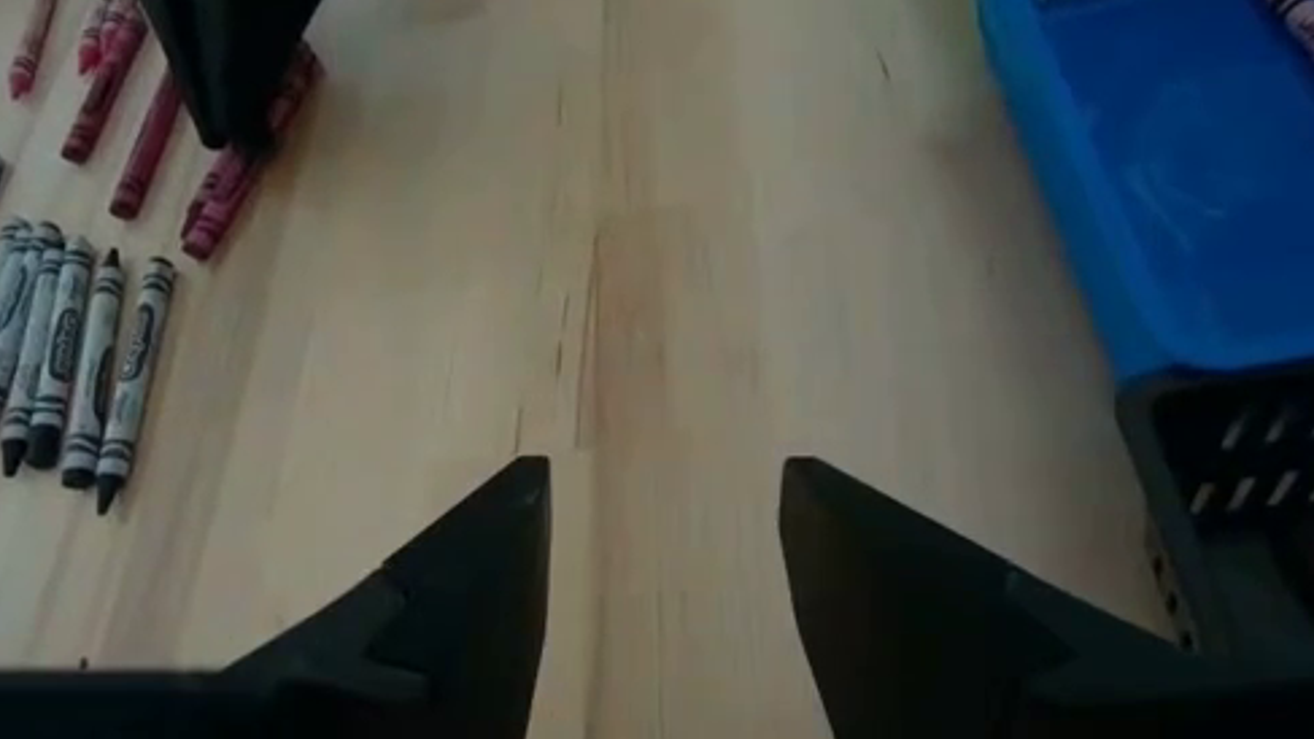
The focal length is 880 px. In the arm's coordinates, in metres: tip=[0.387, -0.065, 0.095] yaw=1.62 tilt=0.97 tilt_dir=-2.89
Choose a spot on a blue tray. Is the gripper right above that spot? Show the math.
Blue tray: pixel (1264, 257)
Spot straight below the gripper: (775, 682)
Gap right in the image ≈ 0.121 m
Gap up in the image ≈ 0.082 m
Image right, in the arm's axes = (cos(yaw), sin(yaw)) = (cos(1.62), sin(1.62)) = (-0.049, 0.999)
Image up, in the arm's axes = (-sin(yaw), cos(yaw)) = (-0.999, -0.049)
Move = gap right × image right + gap up × image up = 0.121 × (-0.049, 0.999) + 0.082 × (-0.999, -0.049) = (-0.088, 0.117) m
Goal = tip + move = (0.387, -0.065) + (-0.088, 0.117) = (0.299, 0.052) m
Length of the move = √((-0.088)² + 0.117²) = 0.146 m
Lined up (within 0.02 m)? 0.146 ≥ 0.02, so no
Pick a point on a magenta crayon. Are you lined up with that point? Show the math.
Magenta crayon: pixel (36, 33)
Spot straight below the gripper: (775, 682)
Gap right in the image ≈ -0.304 m
Gap up in the image ≈ 0.300 m
Image right, in the arm's axes = (cos(yaw), sin(yaw)) = (cos(1.62), sin(1.62)) = (-0.049, 0.999)
Image up, in the arm's axes = (-sin(yaw), cos(yaw)) = (-0.999, -0.049)
Move = gap right × image right + gap up × image up = -0.304 × (-0.049, 0.999) + 0.300 × (-0.999, -0.049) = (-0.285, -0.318) m
Goal = tip + move = (0.387, -0.065) + (-0.285, -0.318) = (0.102, -0.383) m
Length of the move = √((-0.285)² + (-0.318)²) = 0.427 m
Lined up (within 0.02 m)? 0.427 ≥ 0.02, so no
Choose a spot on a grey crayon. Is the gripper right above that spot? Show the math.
Grey crayon: pixel (160, 276)
Spot straight below the gripper: (775, 682)
Gap right in the image ≈ -0.187 m
Gap up in the image ≈ 0.138 m
Image right, in the arm's axes = (cos(yaw), sin(yaw)) = (cos(1.62), sin(1.62)) = (-0.049, 0.999)
Image up, in the arm's axes = (-sin(yaw), cos(yaw)) = (-0.999, -0.049)
Move = gap right × image right + gap up × image up = -0.187 × (-0.049, 0.999) + 0.138 × (-0.999, -0.049) = (-0.129, -0.194) m
Goal = tip + move = (0.387, -0.065) + (-0.129, -0.194) = (0.258, -0.259) m
Length of the move = √((-0.129)² + (-0.194)²) = 0.233 m
Lined up (within 0.02 m)? 0.233 ≥ 0.02, so no
